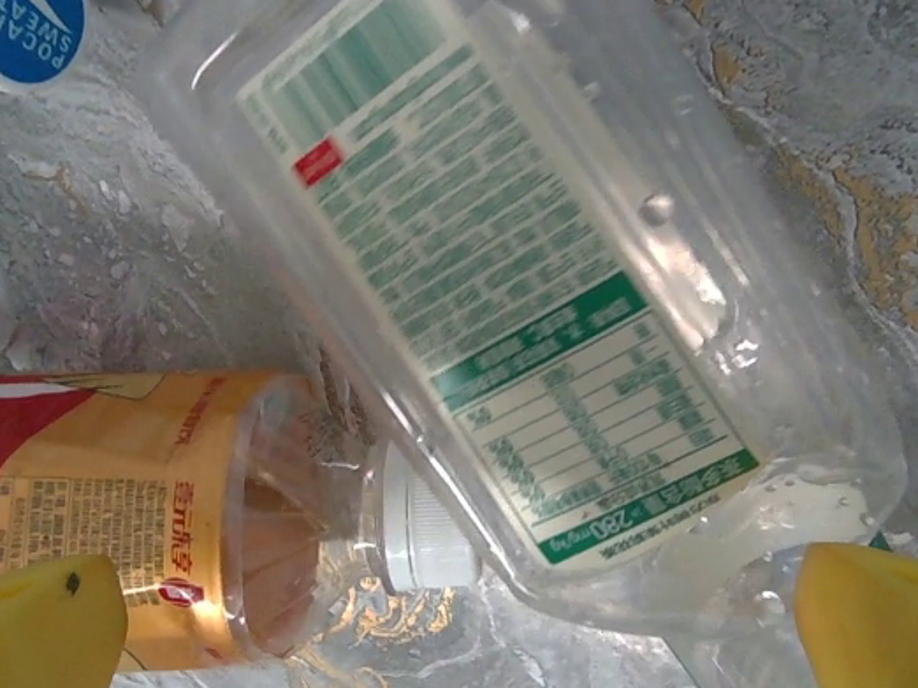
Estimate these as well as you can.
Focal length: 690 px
the green-and-white label at (505, 287) lateral offset from jaws	0.6 centimetres right
lateral gap to the red-labelled bottle at (101, 497)	6.2 centimetres left
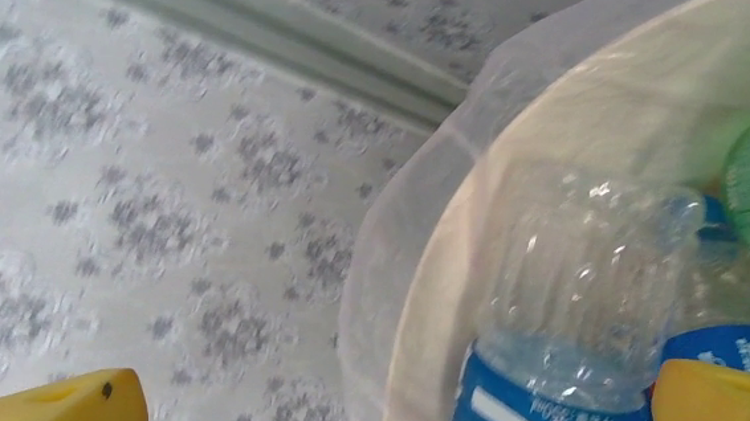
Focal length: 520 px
the bin at (591, 102) lateral offset from jaws	6.8 centimetres right
lateral gap to the blue-label bottle at (565, 354)	5.5 centimetres right
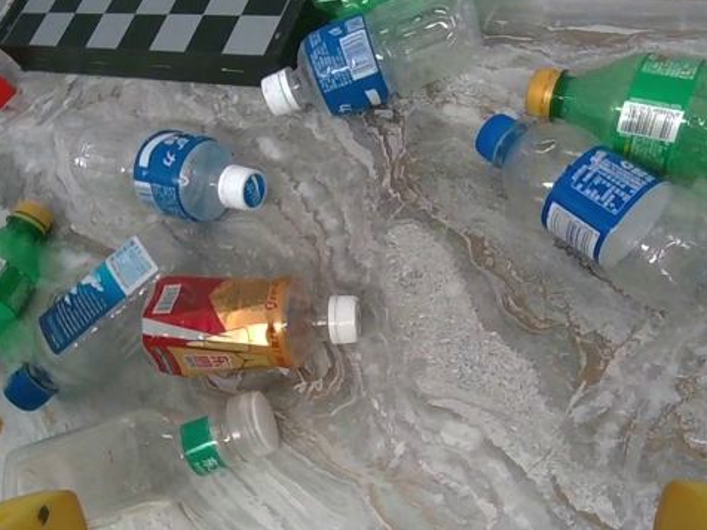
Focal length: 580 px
the green bottle at (675, 116) lateral offset from jaws	16.8 centimetres right
lateral gap to the red-label bottle at (222, 327)	8.5 centimetres left
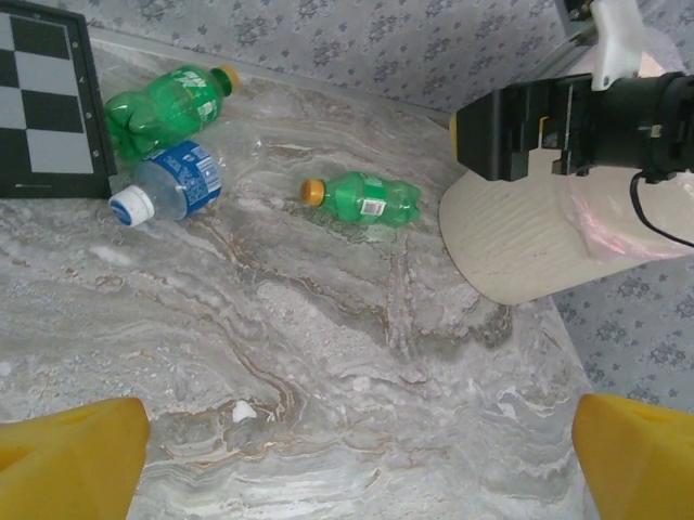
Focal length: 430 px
the orange cap at (313, 193) lateral offset from jaws	4.9 centimetres left
lateral gap to the blue label at (200, 176)	14.2 centimetres left
